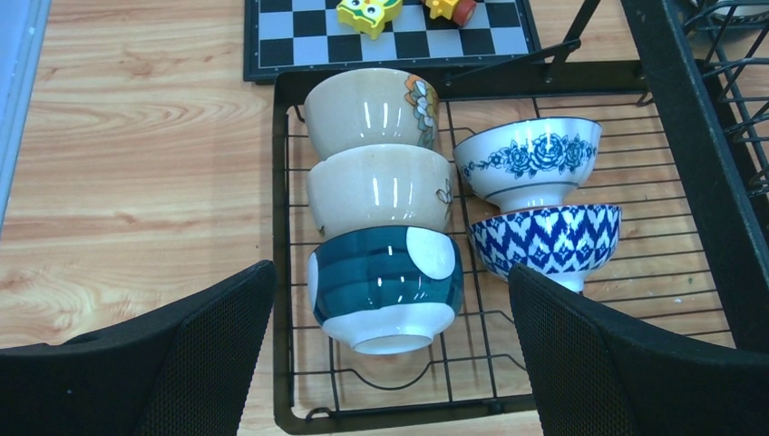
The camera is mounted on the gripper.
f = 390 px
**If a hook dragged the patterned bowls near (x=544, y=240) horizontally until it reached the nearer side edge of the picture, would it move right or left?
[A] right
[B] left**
[A] right

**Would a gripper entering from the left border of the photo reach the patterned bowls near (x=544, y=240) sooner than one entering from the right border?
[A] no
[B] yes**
[A] no

